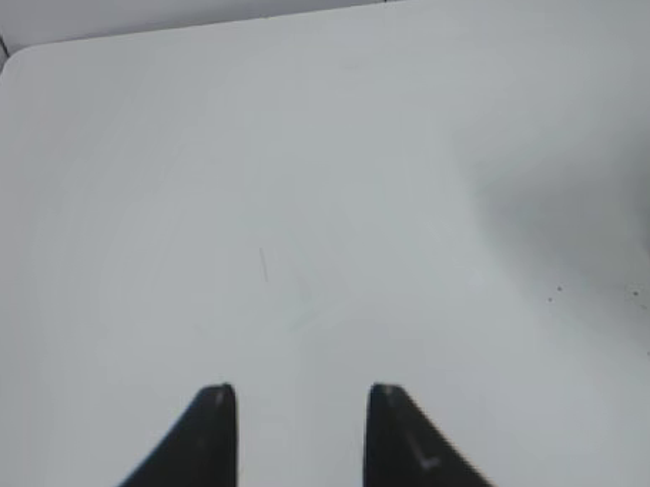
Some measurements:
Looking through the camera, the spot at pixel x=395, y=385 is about forty-one centimetres away.
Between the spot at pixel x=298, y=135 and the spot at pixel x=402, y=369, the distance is twenty-four centimetres.
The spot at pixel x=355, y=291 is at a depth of forty-six centimetres.
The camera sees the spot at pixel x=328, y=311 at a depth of forty-five centimetres.
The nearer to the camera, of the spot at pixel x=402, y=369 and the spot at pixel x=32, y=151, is the spot at pixel x=402, y=369.
